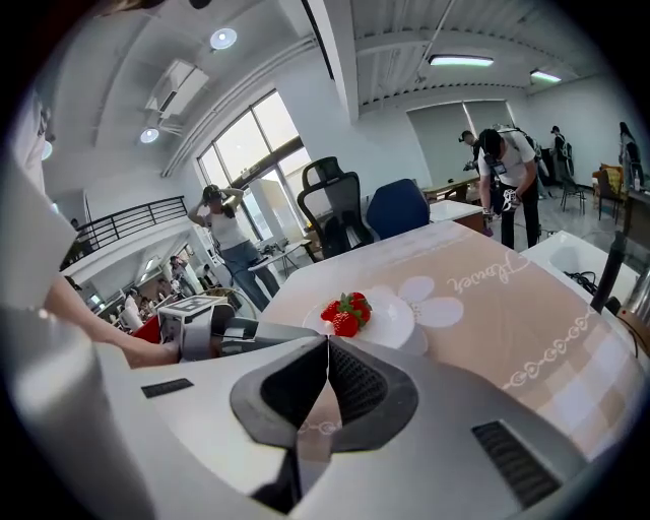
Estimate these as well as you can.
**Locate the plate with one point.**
(x=392, y=321)

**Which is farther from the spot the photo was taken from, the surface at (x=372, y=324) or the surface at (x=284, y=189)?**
the surface at (x=284, y=189)

